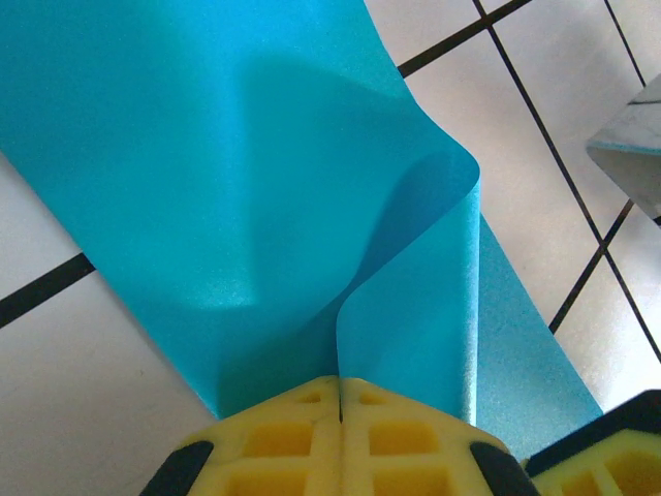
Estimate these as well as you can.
**0.1m — is point 150,203 closer than that to the camera?**
Yes

**At what distance from the camera does point 73,49 appear?**
0.078m or so.

**is the camera less than 0.035m away from point 51,59**
No

